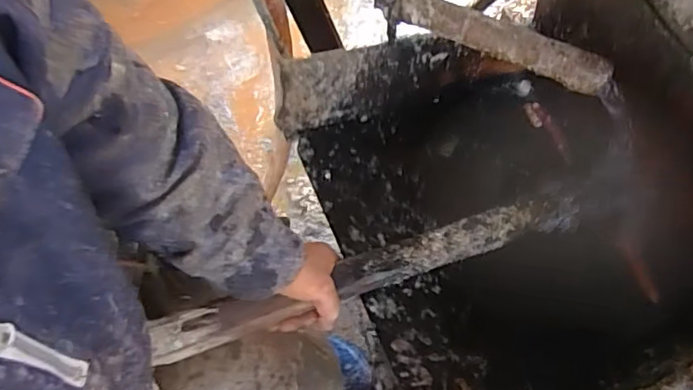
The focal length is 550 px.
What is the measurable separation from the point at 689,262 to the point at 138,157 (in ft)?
2.015

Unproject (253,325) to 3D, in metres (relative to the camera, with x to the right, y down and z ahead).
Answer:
(-0.086, 0.126, 0.552)

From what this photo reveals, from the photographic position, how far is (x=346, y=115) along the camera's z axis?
0.747 m

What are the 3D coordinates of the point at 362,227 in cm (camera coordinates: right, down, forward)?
(2.3, 4.1, 69.5)

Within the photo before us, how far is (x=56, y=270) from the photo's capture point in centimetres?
33.9

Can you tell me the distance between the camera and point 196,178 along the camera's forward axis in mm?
468

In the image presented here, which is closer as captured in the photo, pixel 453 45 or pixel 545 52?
pixel 545 52

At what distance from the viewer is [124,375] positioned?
0.418 meters

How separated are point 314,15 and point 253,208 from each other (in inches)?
18.19

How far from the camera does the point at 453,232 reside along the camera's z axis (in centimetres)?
63.0

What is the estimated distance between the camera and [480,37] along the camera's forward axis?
0.547 m

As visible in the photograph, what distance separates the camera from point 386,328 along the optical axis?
62.9 cm

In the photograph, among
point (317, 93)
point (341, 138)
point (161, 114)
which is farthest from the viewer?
point (341, 138)

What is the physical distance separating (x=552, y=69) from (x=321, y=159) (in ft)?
1.067

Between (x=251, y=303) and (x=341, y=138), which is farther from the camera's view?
(x=341, y=138)

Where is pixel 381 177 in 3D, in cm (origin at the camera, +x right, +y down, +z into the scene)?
(4.8, -2.4, 72.3)

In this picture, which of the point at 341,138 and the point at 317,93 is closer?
the point at 317,93

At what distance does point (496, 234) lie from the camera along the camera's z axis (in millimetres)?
643

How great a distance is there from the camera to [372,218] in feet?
2.295

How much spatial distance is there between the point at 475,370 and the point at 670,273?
285mm

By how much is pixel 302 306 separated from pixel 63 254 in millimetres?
264

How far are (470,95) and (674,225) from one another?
370mm

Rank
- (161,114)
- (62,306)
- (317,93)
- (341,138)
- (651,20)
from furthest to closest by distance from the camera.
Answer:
(341,138) → (317,93) → (651,20) → (161,114) → (62,306)
